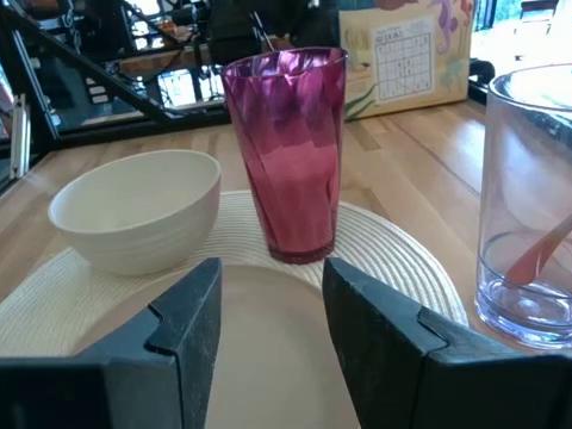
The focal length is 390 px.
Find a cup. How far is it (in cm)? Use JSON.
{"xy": [288, 148], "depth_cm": 26.7}
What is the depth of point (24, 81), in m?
0.664
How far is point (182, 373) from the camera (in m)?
0.061
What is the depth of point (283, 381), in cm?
23.2
